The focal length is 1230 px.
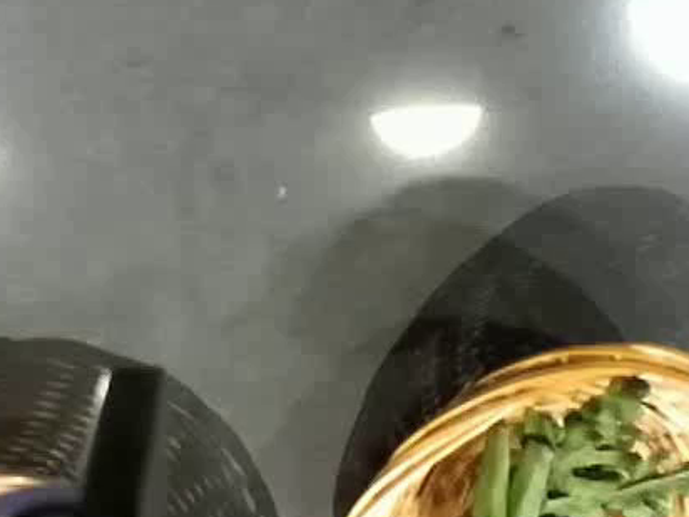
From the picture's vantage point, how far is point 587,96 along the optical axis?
1.252 ft

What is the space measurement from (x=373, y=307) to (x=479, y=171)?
0.177 ft

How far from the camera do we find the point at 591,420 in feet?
1.092

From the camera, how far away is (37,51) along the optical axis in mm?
336

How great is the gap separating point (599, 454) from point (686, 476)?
23 mm

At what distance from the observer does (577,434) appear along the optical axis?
333 mm

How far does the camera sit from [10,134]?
0.344m

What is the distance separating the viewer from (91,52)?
34.0cm

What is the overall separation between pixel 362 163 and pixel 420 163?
1.8 cm

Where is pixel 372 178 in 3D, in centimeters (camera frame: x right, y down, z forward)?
(0.8, -2.4, 37.5)

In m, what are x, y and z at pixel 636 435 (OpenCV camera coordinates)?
(0.078, 0.048, 0.333)

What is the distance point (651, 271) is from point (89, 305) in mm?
184

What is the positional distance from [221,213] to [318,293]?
0.042 metres

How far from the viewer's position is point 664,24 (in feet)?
1.242

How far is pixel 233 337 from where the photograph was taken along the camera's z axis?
0.385 metres

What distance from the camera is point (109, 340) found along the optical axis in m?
0.375

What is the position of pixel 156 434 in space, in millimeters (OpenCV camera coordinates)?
(-21, 20, 136)

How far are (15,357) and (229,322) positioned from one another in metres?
0.067
